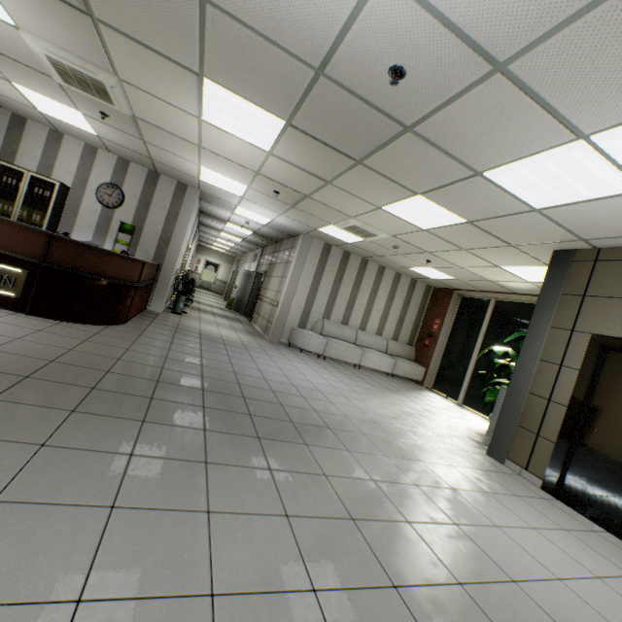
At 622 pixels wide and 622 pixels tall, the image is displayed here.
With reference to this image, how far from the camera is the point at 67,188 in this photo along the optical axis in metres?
6.89

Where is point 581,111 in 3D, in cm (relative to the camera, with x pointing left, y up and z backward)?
(-198, 146, -227)

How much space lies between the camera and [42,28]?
3.36 m

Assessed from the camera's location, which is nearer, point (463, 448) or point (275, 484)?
point (275, 484)

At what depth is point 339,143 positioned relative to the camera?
3.72 m

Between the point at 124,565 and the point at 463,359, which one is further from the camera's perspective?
the point at 463,359

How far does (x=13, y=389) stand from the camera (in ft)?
7.96

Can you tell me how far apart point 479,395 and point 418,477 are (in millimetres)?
6183

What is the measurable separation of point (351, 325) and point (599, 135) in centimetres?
776

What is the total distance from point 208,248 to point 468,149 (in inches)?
953

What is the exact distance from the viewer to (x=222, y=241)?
17.4 metres

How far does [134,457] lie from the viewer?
6.85 ft

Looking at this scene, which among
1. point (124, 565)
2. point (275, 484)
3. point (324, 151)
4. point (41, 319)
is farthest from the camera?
point (41, 319)

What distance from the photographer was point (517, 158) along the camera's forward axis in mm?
3014

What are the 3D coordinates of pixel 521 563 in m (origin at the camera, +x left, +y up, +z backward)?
(-1.55, -1.86, -2.30)

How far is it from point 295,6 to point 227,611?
3.51m

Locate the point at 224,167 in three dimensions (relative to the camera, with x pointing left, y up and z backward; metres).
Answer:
(1.61, 2.66, -5.77)

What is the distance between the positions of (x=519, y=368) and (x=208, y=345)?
5.32 m

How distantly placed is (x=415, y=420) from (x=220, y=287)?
74.3 ft

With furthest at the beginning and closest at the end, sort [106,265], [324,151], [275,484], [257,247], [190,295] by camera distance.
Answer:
1. [257,247]
2. [190,295]
3. [106,265]
4. [324,151]
5. [275,484]

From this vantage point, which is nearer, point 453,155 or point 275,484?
point 275,484

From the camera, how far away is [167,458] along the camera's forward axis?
2189 mm

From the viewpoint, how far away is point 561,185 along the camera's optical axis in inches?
125
